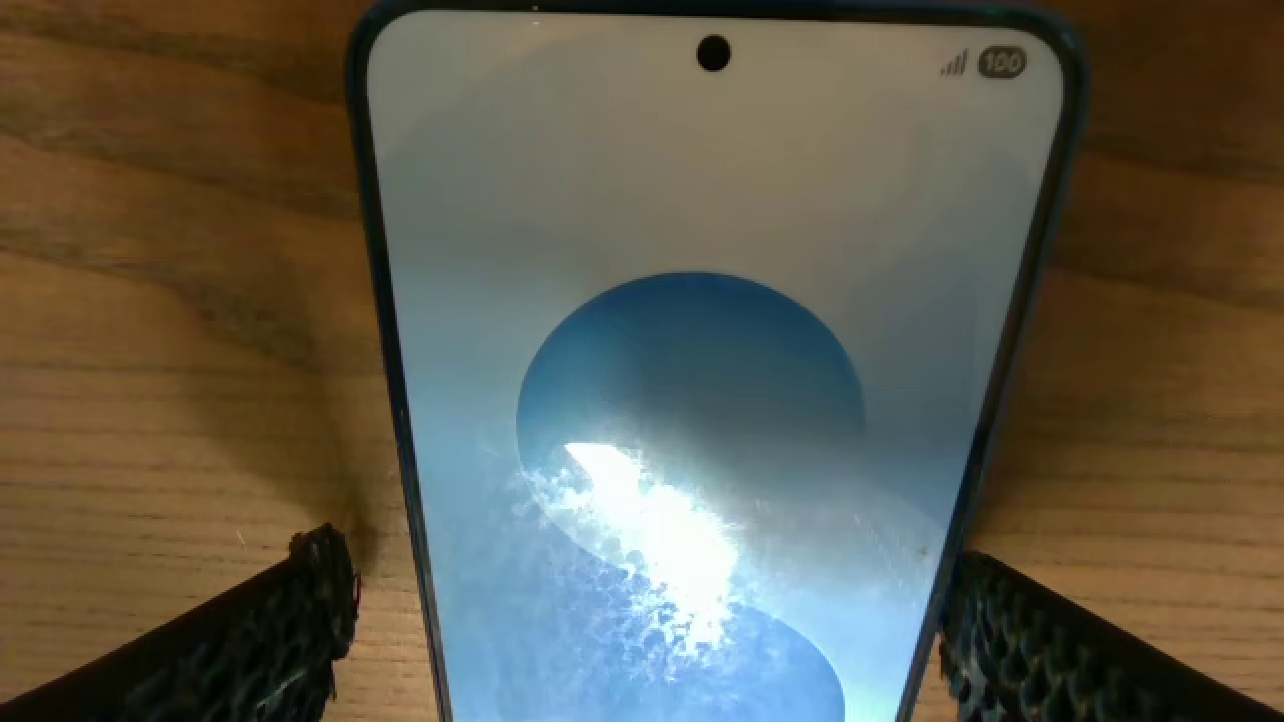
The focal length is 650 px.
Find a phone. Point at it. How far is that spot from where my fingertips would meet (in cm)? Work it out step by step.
Where the fingertips would meet: at (640, 592), depth ≈ 9.5 cm
Phone: at (711, 201), depth ≈ 7.0 cm
Forward = object depth - fingertip depth = 7.0 - 9.5 = -2.5 cm
Right of the fingertips ≈ 0.8 cm
Down from the fingertips ≈ -5.1 cm
Distance = √(forward² + right² + down²) = √((-2.5)² + 0.8² + (-5.1)²) = 5.7 cm
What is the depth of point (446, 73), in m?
0.066
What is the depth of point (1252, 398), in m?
0.087
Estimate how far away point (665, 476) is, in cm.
8.4
